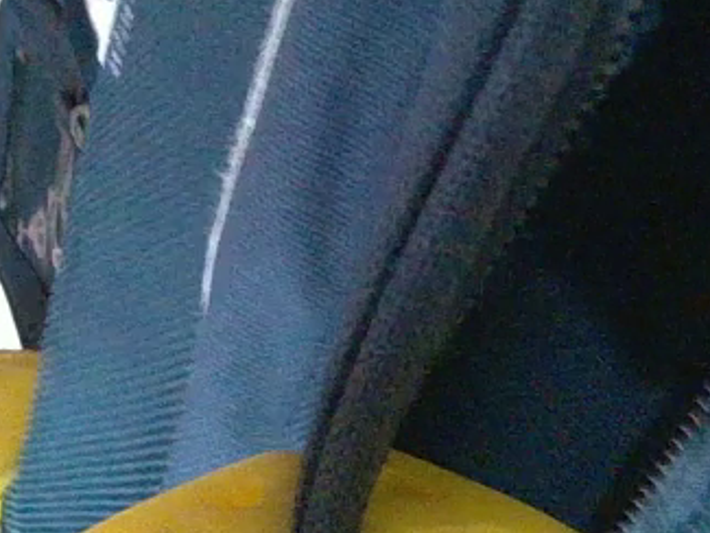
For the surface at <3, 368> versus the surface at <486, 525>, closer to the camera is the surface at <486, 525>.
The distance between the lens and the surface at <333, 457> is 75 mm.
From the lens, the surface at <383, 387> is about 71 mm away.
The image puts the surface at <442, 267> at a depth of 68 mm.
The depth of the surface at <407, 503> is 79 mm.
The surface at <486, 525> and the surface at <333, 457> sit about 14 mm from each other.
